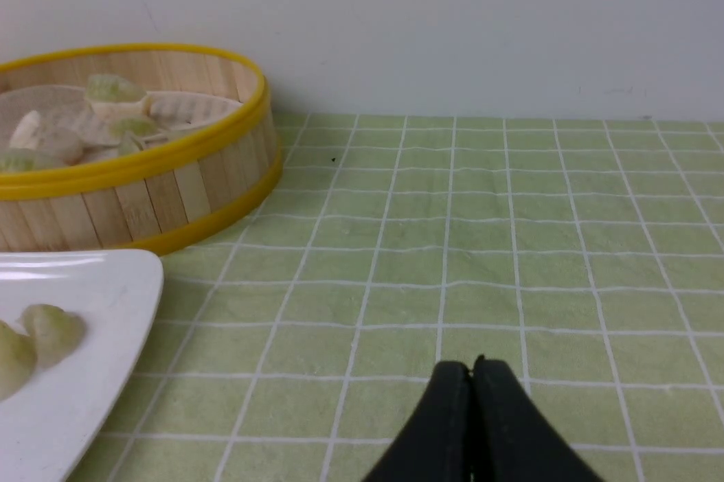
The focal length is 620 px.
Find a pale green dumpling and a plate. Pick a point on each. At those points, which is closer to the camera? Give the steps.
Pale green dumpling: pixel (54, 326), depth ≈ 33.3 cm
Plate: pixel (103, 283), depth ≈ 37.1 cm
Comparison: 33.3 < 37.1
Closer to the camera: pale green dumpling
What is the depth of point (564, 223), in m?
0.45
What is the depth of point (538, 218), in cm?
45.2
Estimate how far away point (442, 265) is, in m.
0.41
